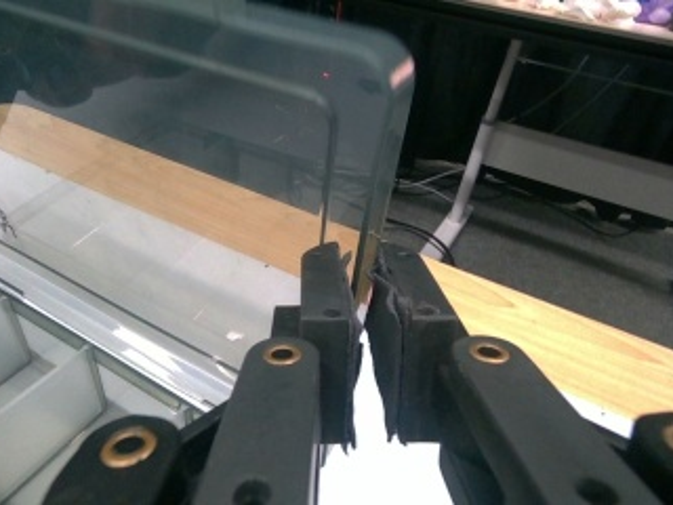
From the lens, the spot at 512,57 is about 1.28 metres away.
From the lens, the spot at 436,251 is about 1.48 metres away.
From the lens, the spot at 465,108 is about 1.78 metres away.
From the lens, the spot at 444,247 is about 1.50 metres away.
From the lens, the spot at 531,148 is about 1.45 metres away.
From the lens, the spot at 467,255 is about 1.53 metres away.
